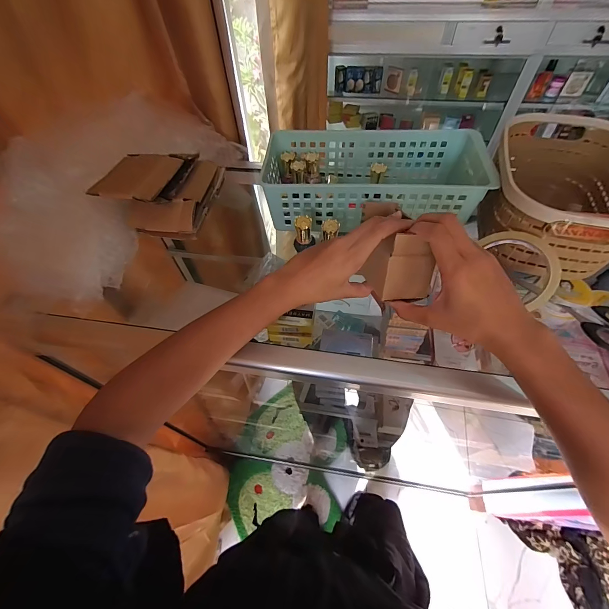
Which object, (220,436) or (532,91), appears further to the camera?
(532,91)

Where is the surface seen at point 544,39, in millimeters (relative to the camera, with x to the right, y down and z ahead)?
(984, -1087, 1225)

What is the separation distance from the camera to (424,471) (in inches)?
43.52

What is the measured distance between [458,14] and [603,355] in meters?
1.548

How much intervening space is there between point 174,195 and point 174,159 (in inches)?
2.25

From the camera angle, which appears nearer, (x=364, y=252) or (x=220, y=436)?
(x=364, y=252)

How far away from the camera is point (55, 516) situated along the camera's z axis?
20.8 centimetres

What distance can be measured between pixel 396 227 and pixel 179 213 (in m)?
0.304

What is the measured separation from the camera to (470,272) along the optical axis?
256 millimetres

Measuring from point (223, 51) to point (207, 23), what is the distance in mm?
42

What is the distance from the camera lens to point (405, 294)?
313 mm

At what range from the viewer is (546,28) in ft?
3.945

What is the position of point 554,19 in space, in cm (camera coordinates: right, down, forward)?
(99.3, -113.0, 118.6)

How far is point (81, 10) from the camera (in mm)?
428

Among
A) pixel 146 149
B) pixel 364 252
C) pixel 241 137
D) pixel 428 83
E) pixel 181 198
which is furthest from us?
pixel 428 83

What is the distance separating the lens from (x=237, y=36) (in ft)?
5.678

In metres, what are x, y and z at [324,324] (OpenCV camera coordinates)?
(0.055, 0.054, 0.830)

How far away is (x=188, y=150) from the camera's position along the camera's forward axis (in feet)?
1.726

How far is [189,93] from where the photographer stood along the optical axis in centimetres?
63.5

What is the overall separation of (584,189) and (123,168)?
66.8 centimetres

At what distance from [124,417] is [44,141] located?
42.7 cm

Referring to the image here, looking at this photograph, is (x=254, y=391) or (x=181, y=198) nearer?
(x=181, y=198)

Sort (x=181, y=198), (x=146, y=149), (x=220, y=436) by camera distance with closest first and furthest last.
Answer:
(x=181, y=198)
(x=146, y=149)
(x=220, y=436)
